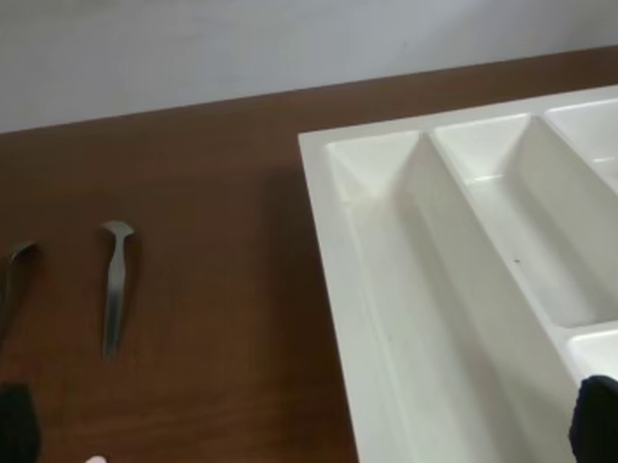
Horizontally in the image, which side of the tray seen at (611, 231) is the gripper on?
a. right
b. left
b
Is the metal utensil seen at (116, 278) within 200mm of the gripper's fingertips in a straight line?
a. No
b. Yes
a
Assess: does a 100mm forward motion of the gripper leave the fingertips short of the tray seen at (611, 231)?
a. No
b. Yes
b
